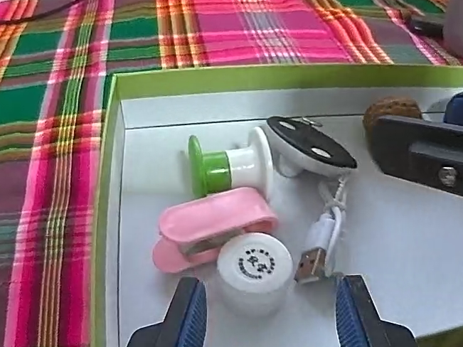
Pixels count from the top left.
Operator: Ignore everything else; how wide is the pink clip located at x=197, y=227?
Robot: approx. 2.1 centimetres
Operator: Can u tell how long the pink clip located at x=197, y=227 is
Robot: approx. 4.7 centimetres
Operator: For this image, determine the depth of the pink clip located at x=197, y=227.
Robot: approx. 15.2 centimetres
